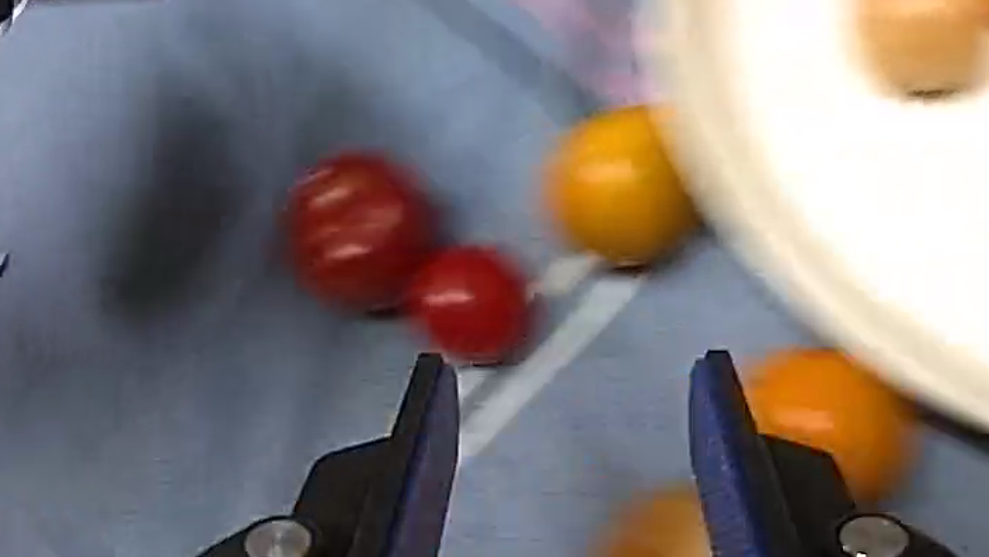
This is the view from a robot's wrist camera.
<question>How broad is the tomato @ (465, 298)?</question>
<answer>1 in</answer>
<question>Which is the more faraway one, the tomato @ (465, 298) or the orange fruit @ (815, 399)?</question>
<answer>the tomato</answer>
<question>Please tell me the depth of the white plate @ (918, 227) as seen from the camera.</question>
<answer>8 in</answer>
